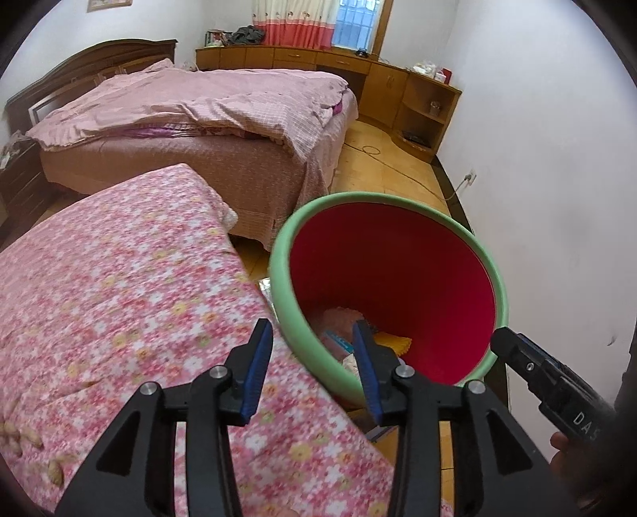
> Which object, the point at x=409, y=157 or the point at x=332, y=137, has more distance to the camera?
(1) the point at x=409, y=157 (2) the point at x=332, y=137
1
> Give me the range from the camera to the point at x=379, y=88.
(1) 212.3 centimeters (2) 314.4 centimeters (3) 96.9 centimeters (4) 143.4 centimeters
1
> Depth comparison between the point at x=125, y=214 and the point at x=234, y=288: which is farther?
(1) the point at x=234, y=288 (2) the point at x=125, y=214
2
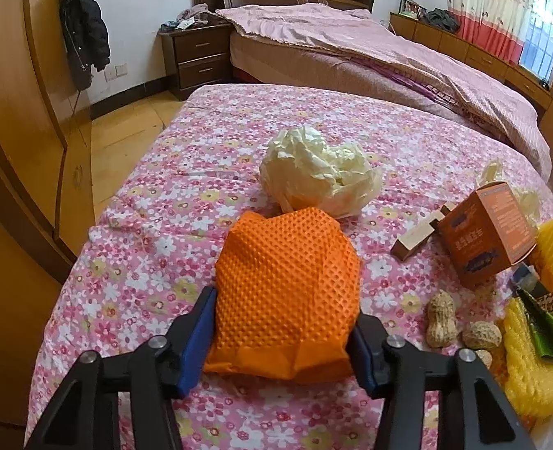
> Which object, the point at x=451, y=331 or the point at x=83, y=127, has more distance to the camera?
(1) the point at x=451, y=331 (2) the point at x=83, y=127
2
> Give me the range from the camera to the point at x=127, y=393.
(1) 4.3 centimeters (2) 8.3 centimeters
2
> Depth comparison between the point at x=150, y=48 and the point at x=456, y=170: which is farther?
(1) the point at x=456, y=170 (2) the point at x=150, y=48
2
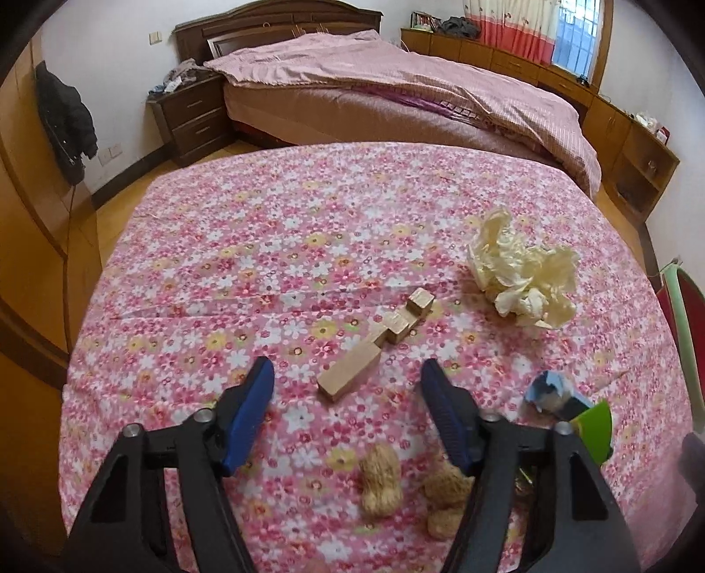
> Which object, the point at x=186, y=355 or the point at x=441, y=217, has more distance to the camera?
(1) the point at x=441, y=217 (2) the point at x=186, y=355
1
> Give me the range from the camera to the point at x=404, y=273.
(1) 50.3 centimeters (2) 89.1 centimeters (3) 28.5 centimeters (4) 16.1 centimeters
4
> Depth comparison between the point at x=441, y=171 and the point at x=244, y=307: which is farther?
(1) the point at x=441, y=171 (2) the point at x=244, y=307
1
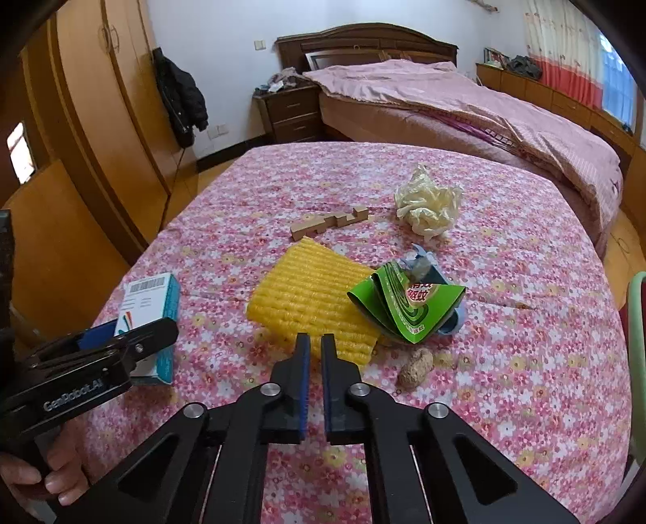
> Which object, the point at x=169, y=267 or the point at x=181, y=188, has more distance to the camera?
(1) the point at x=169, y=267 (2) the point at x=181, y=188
2
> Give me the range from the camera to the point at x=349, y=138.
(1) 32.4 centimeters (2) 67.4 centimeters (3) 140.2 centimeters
3
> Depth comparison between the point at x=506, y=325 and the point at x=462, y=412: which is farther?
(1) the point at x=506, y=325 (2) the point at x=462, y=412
1
